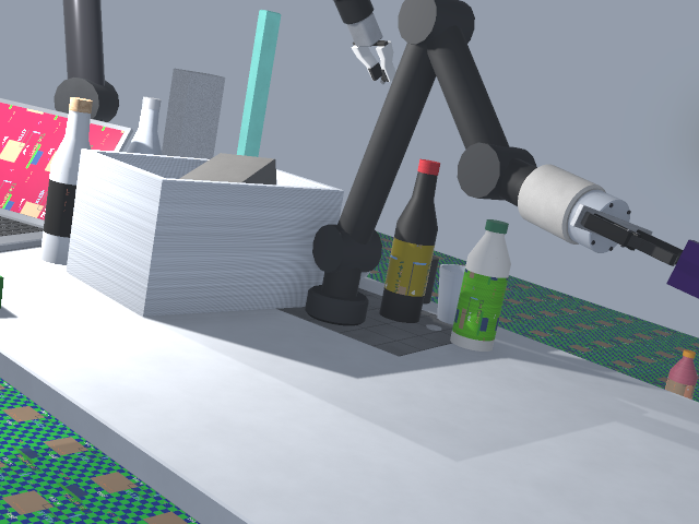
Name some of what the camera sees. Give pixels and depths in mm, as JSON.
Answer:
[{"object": "bottle", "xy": [483, 290], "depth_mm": 1236}]

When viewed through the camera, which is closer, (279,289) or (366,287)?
(279,289)

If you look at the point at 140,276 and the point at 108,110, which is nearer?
the point at 140,276

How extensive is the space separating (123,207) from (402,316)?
421 mm

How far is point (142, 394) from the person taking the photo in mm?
889

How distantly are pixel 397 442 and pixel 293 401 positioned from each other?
12.2cm

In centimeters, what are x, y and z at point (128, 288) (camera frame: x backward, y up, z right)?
(-115.4, -3.3, -27.5)

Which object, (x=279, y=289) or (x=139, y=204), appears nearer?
(x=139, y=204)

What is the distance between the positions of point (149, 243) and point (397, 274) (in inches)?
14.62

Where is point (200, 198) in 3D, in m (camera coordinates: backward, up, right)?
(-1.142, 0.079, -0.183)

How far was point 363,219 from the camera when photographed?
4.031 feet

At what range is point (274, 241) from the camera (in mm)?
1244

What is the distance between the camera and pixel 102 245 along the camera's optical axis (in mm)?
1199

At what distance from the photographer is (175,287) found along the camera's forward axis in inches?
45.37

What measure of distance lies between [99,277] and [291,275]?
0.255 m

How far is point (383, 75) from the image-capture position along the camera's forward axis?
161.0 centimetres

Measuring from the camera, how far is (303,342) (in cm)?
115.2

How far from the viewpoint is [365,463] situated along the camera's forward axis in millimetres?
826
